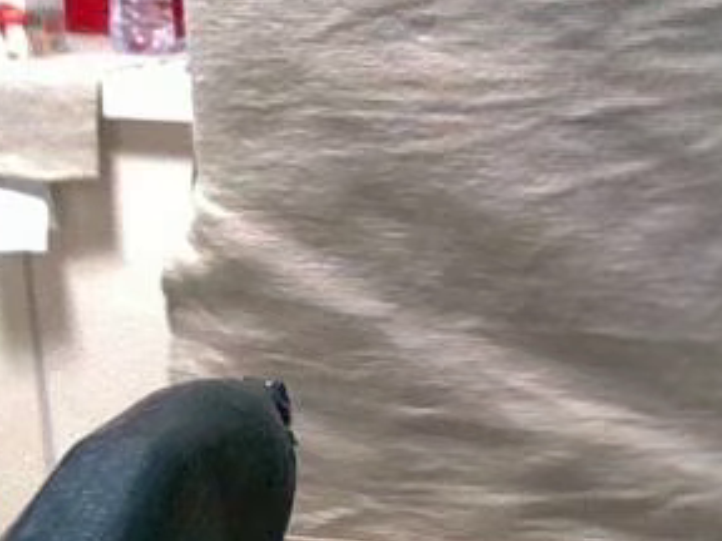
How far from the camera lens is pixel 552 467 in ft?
1.39

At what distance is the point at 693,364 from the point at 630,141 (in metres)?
0.10

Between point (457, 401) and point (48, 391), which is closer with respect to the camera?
point (457, 401)

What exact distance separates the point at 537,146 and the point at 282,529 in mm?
300

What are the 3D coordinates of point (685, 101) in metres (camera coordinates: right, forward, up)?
(0.119, 0.362, 0.062)

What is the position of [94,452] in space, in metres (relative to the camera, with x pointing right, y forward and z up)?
(-0.019, 0.079, -0.013)

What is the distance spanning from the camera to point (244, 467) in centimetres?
8.9

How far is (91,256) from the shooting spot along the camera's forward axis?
96.3 cm

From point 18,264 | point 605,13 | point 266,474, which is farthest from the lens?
point 18,264

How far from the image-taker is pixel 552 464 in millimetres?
424

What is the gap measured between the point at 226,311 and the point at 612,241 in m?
0.16

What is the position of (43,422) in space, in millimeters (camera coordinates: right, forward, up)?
(-298, 1030, -146)

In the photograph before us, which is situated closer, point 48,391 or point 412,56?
point 412,56

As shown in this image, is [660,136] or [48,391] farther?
[48,391]

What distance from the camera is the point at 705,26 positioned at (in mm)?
353

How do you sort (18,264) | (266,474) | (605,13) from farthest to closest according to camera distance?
(18,264), (605,13), (266,474)

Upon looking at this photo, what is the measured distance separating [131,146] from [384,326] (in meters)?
0.56

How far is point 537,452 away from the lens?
424 millimetres

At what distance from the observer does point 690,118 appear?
0.36 meters

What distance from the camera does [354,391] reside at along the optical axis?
1.421ft

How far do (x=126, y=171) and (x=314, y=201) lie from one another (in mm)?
551

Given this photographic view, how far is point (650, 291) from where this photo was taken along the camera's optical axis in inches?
15.33

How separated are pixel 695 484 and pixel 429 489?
11.4cm
